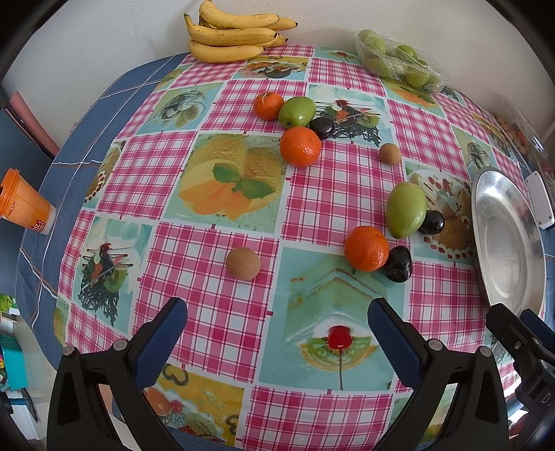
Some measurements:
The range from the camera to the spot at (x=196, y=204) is 19.8 centimetres.
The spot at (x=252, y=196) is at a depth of 19.8 centimetres.
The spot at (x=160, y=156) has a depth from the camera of 22.5 centimetres.
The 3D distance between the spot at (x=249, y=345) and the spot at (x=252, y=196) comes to 13.3 centimetres.
